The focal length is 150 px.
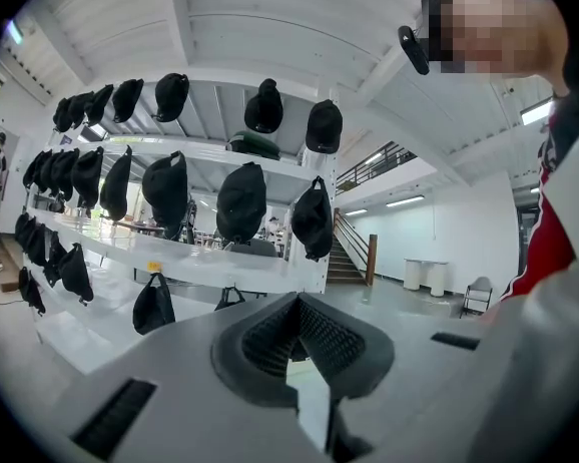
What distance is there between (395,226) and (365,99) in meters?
3.768

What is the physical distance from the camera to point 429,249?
9.391ft

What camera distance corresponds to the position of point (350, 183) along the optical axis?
463.7 centimetres

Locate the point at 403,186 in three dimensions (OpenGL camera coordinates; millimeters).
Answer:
(2640, 997, -2890)

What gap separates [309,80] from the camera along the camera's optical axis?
3.488ft

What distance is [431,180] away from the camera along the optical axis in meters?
2.482

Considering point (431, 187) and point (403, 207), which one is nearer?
point (431, 187)

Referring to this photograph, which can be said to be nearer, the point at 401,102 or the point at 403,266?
the point at 401,102

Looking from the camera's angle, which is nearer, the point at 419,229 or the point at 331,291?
the point at 331,291

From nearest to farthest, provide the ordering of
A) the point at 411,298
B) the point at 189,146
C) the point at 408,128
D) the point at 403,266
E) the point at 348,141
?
the point at 189,146, the point at 408,128, the point at 411,298, the point at 403,266, the point at 348,141

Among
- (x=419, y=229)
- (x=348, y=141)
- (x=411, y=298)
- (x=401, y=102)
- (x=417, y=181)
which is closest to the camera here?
(x=401, y=102)

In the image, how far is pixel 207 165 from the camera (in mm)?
514

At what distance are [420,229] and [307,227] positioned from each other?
165.48 inches

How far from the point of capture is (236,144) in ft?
2.067

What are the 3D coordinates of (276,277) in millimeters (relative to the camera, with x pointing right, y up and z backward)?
(-45, -164, -532)

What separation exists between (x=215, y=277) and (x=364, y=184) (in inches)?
172.37

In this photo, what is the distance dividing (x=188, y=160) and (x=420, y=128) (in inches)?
102.22

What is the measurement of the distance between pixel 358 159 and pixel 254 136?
15.913 ft

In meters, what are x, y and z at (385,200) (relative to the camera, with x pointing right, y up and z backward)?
(2.936, 0.903, -4.082)

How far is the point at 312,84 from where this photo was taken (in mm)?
1071

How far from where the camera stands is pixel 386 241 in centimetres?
411.1

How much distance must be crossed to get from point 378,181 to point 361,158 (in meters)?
1.434

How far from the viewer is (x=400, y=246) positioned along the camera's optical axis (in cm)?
365.4
